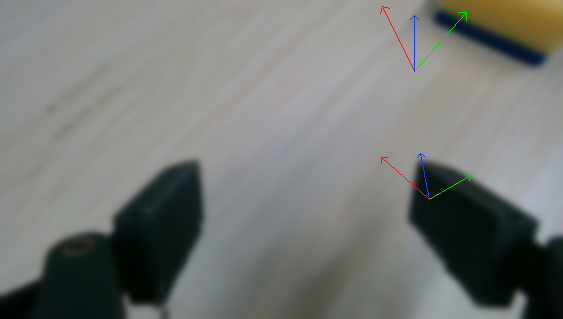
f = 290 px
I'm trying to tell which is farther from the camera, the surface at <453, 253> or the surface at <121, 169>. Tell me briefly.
The surface at <121, 169> lies farther out.
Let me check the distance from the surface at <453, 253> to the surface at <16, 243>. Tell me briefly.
Straight line: 20.5 cm.
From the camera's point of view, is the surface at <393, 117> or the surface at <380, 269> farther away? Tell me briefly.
I think the surface at <393, 117>.
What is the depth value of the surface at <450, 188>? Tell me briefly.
It's roughly 8.0 cm from the lens.
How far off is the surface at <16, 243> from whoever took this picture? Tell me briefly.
About 15.4 cm.
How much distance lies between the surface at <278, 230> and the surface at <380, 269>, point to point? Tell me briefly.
About 5.1 cm.
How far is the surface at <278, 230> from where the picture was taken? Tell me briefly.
Close to 14.4 cm.
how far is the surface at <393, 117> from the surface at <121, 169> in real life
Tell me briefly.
That's roughly 16.0 cm.
